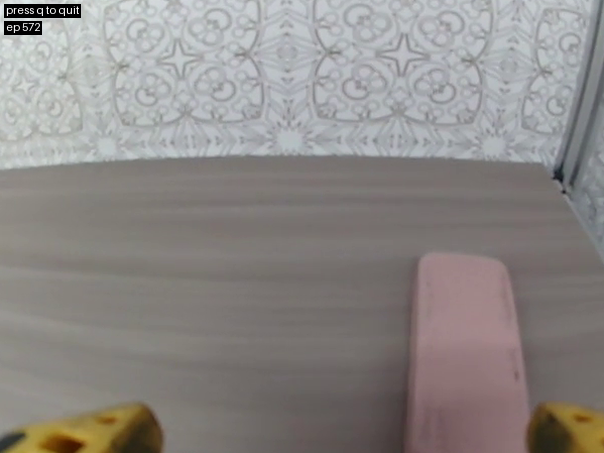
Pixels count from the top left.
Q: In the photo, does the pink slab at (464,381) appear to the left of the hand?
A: no
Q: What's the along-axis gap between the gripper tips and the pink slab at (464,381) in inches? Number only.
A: 3.9
